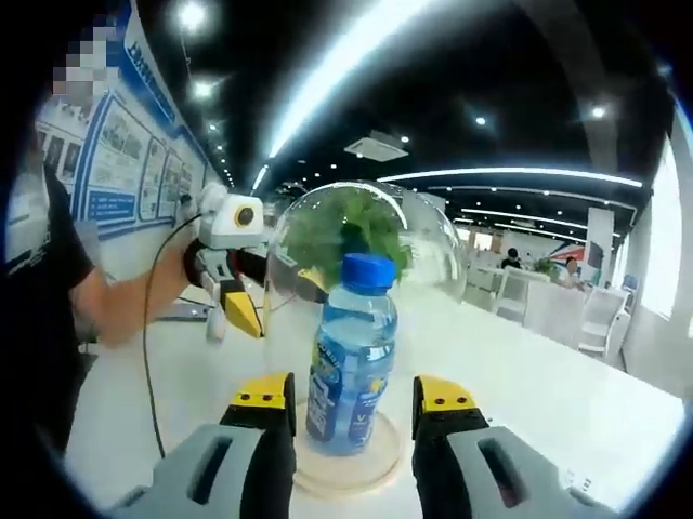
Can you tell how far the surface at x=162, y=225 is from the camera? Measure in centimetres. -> approx. 271.6 centimetres
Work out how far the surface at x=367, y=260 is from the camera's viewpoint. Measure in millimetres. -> approx. 163 millimetres
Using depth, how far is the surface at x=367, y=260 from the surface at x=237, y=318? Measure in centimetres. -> approx. 12.8 centimetres
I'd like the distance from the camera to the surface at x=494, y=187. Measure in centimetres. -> approx. 410.2 centimetres
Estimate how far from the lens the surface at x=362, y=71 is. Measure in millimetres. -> approx. 1946 millimetres
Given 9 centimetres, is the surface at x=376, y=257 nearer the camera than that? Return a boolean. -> false
